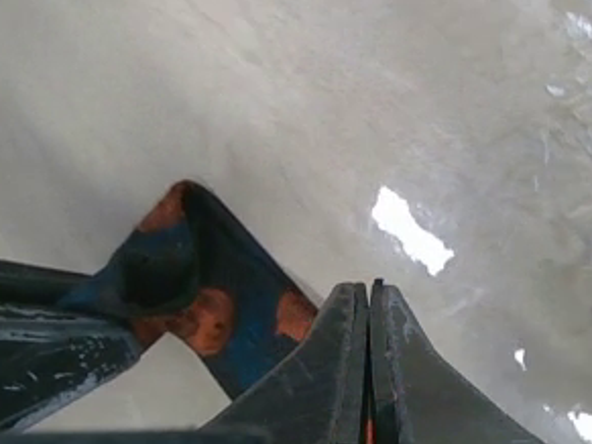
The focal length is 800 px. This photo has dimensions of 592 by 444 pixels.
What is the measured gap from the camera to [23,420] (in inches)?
6.87

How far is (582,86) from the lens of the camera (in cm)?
18.1

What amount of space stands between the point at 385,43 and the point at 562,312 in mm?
81

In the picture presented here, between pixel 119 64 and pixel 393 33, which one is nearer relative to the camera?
pixel 393 33

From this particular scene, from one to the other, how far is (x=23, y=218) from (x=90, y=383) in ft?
0.348

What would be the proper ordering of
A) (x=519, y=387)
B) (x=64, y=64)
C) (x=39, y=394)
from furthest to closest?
(x=64, y=64) → (x=519, y=387) → (x=39, y=394)

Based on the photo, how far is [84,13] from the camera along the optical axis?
0.823ft

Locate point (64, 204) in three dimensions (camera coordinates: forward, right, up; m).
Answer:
(0.260, -0.072, 0.006)

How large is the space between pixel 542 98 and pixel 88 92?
13.9cm

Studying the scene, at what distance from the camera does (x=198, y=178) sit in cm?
23.5

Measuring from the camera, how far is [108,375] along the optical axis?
182mm

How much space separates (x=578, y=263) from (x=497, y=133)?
3.7 centimetres

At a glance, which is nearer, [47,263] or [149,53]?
[149,53]

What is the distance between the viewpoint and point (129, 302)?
0.183m

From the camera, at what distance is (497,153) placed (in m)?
0.192

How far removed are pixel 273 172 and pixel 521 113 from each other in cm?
7.1

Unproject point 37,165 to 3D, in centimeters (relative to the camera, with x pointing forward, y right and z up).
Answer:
(26.5, -8.2, 1.8)

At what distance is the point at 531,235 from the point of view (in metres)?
0.190

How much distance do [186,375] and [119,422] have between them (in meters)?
0.032

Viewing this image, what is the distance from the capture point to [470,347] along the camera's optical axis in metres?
0.199

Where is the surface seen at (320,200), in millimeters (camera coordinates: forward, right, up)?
(217, 7, 6)

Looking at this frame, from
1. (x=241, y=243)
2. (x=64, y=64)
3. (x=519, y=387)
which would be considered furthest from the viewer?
(x=64, y=64)

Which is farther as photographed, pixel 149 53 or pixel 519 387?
pixel 149 53
